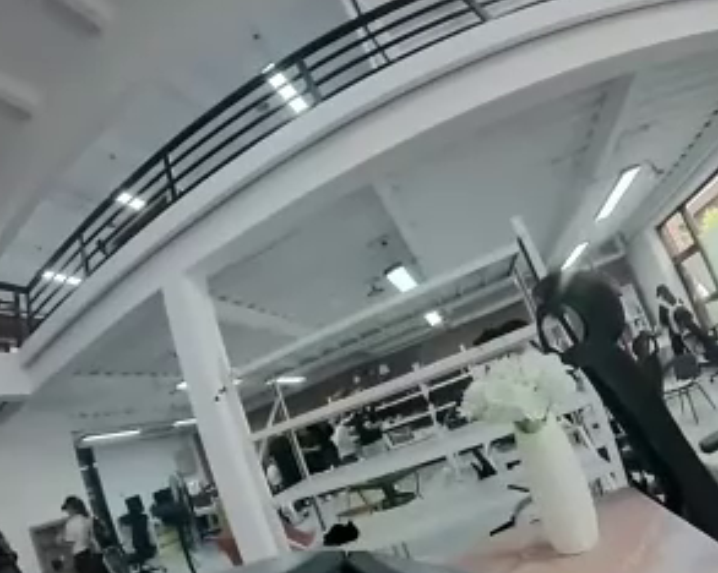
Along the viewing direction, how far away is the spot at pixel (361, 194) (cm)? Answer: 286.0 cm
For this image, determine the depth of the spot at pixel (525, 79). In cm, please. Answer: 192.3 cm
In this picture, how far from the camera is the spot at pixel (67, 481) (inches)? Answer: 140.2 in
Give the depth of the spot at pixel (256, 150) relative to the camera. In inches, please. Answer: 91.0 in
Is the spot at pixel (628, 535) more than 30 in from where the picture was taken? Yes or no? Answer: no
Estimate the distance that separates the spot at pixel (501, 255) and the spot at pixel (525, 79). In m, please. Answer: 1.026 m
